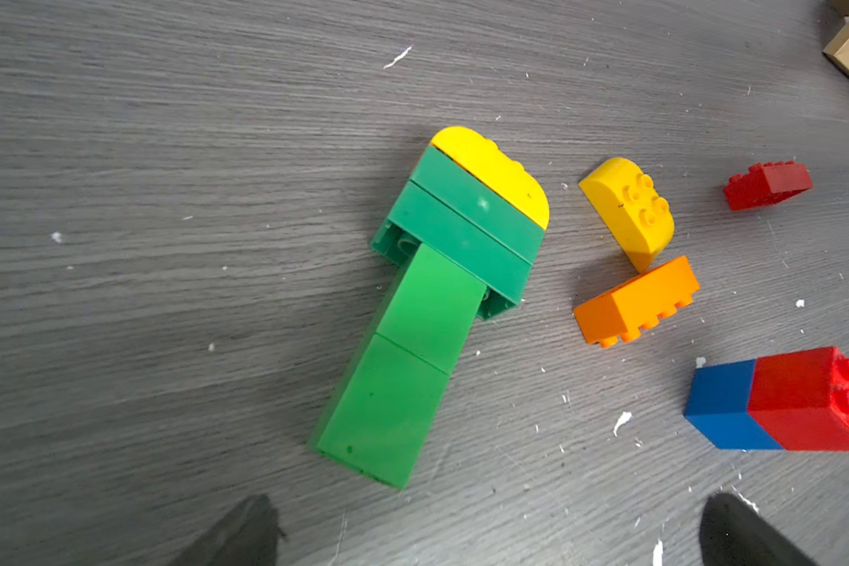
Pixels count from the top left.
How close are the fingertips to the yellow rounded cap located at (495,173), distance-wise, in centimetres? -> 13.6
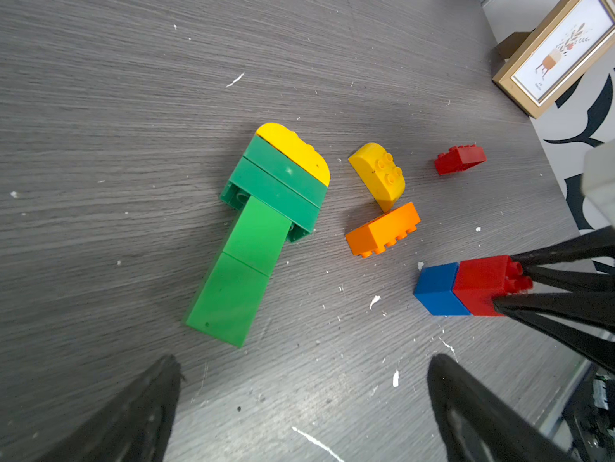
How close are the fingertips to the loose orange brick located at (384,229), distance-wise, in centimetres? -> 14.0
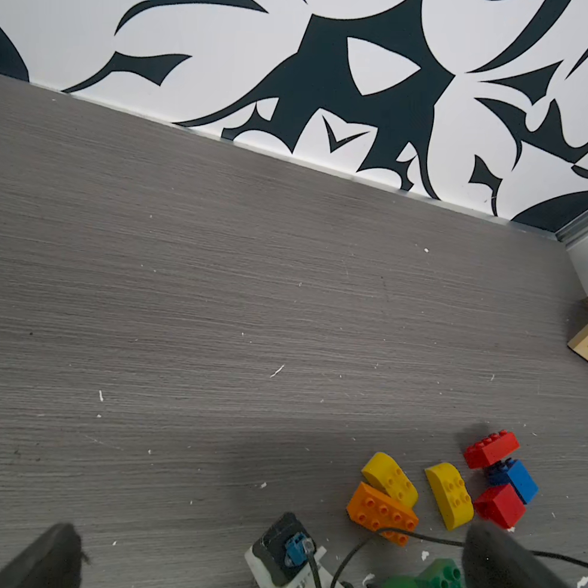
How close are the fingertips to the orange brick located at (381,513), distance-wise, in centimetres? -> 34.9
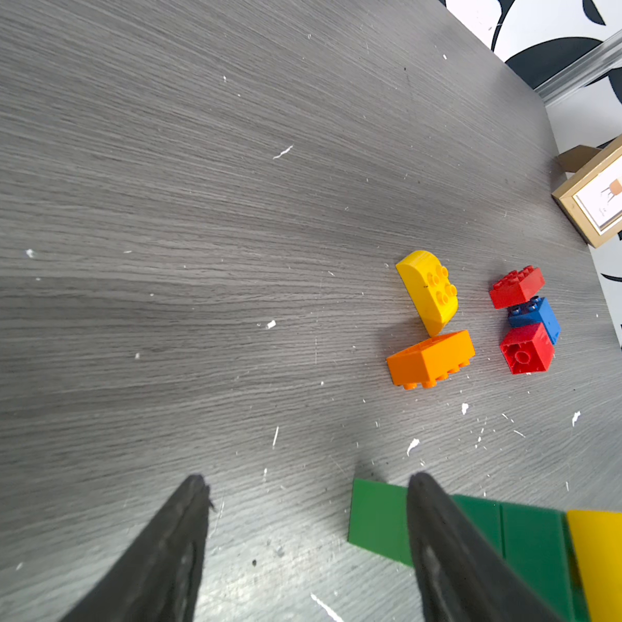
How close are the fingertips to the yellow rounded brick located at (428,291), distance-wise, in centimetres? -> 20.7
